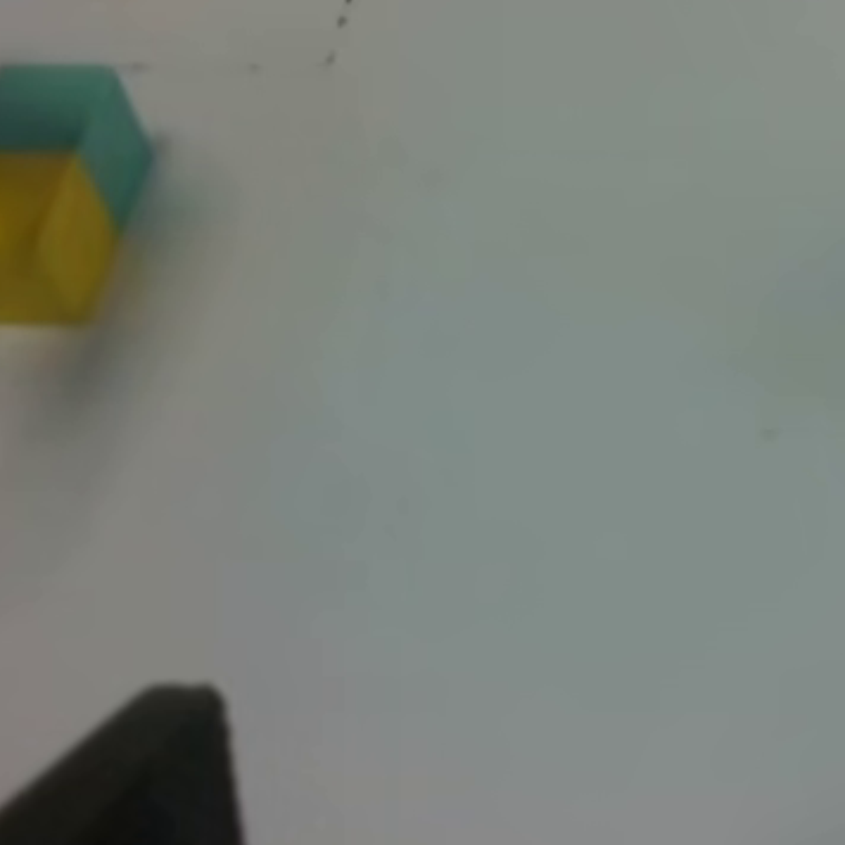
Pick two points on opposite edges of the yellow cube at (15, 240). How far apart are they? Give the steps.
Real size ~ 5.1 cm
Edge pixels: (13, 321), (18, 155)
Size in pixels = sqrt((18 - 13)**2 + (321 - 155)**2) = 166 px
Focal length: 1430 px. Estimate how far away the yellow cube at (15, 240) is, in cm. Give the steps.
Depth = focal length * real size / size in pixels = 1430 * 5.1 / 166 = 43.9 cm
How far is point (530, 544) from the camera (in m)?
0.39
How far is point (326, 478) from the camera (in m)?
0.41
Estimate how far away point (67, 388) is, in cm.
43.7
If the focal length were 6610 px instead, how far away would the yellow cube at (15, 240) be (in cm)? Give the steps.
Depth = focal length * real size / size in pixels = 6610 * 5.1 / 166 = 203.1 cm
